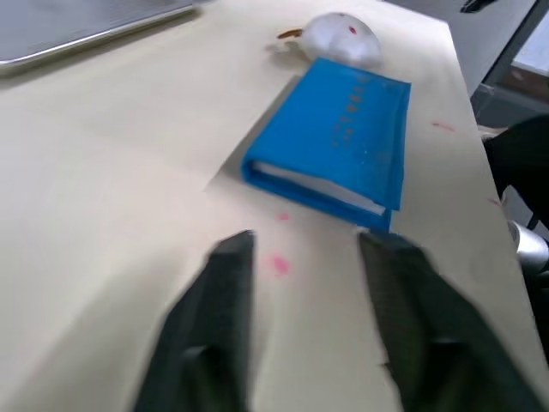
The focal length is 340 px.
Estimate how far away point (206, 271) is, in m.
0.074
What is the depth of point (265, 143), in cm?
18.4
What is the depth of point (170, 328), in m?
0.062
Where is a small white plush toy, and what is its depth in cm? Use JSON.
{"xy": [334, 36], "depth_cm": 29.9}
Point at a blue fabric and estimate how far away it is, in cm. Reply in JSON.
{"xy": [338, 130], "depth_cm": 20.9}
